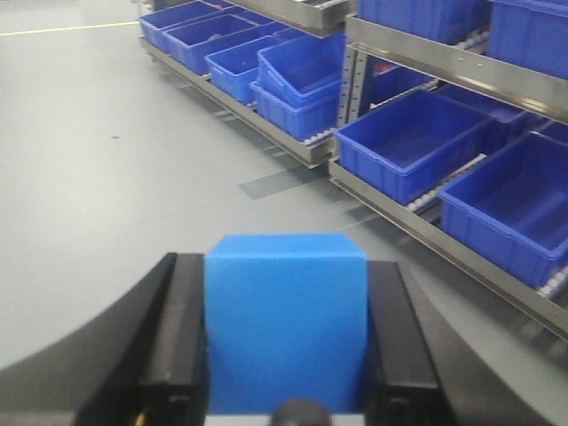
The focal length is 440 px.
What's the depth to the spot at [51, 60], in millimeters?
about 2939 mm

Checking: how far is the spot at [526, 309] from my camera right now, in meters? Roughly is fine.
about 1.16 m

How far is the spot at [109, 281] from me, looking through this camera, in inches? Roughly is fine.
about 55 in

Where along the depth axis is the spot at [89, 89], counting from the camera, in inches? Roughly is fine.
about 102 in

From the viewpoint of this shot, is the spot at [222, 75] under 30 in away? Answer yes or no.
no

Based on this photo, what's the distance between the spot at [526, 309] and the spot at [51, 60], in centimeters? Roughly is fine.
about 302 cm

